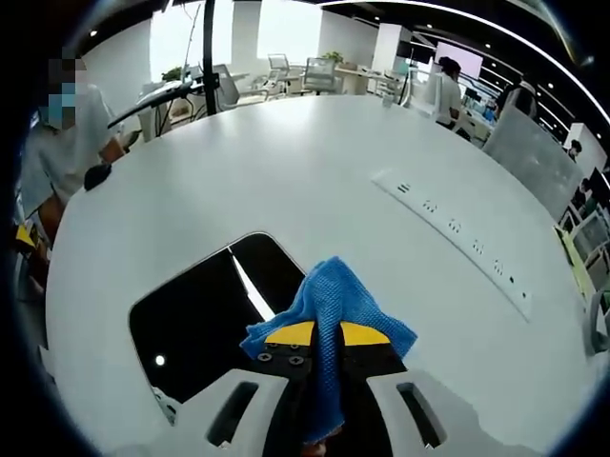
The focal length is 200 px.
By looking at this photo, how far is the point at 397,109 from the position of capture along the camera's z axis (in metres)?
0.840

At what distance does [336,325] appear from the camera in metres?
0.109

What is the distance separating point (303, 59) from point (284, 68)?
0.678 meters

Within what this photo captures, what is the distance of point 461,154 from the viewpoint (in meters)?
0.559

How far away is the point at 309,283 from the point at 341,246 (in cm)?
11.8

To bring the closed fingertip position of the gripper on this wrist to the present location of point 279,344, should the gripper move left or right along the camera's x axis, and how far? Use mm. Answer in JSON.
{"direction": "left", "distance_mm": 28}

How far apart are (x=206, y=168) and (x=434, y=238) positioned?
0.415 meters

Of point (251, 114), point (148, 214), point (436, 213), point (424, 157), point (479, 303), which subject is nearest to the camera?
point (479, 303)

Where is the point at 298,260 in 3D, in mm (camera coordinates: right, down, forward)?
(-18, 32, 222)

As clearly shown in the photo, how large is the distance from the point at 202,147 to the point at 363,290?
461mm

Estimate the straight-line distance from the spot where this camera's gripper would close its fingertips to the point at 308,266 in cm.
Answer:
9.5

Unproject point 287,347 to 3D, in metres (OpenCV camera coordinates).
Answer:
(-0.013, 0.053, 0.081)

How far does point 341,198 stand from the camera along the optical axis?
30.0 centimetres

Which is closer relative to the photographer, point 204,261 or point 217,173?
point 204,261

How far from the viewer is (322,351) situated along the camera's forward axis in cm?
9.5

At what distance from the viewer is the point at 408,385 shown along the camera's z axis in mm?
50

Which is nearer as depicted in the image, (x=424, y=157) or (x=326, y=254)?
(x=326, y=254)

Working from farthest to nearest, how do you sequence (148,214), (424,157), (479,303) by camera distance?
1. (424,157)
2. (148,214)
3. (479,303)

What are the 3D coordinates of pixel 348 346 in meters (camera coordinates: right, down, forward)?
(0.015, 0.053, 0.082)

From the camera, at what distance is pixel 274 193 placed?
29.3cm

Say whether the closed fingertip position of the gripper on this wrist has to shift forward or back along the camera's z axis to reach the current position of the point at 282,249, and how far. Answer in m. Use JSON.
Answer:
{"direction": "forward", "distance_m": 0.101}

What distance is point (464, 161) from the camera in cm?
51.7

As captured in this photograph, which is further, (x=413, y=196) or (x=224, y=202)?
(x=413, y=196)

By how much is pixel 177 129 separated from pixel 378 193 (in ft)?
2.162

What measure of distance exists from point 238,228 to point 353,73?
415.8cm

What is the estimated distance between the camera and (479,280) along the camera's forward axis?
8.79 inches

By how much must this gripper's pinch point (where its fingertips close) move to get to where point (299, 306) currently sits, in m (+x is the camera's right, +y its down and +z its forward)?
(-0.021, -0.007, -0.001)
